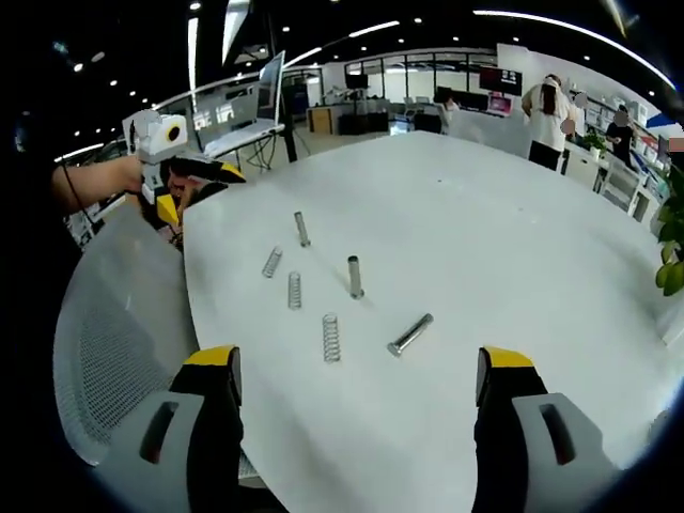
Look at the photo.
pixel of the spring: (x=330, y=337)
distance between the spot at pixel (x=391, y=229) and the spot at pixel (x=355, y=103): 503 centimetres
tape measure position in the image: not in this picture
